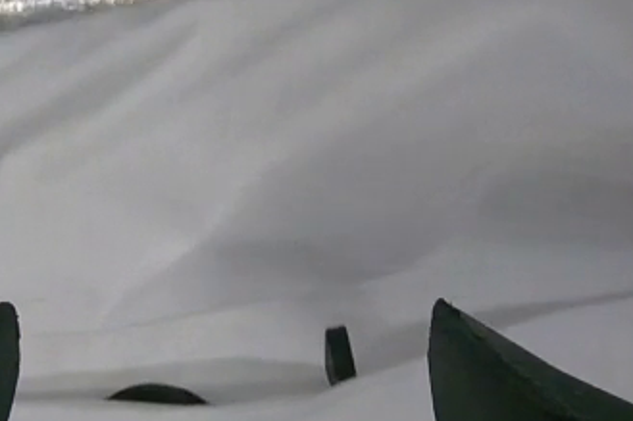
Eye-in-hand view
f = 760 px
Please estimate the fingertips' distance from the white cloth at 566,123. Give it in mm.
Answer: About 113mm
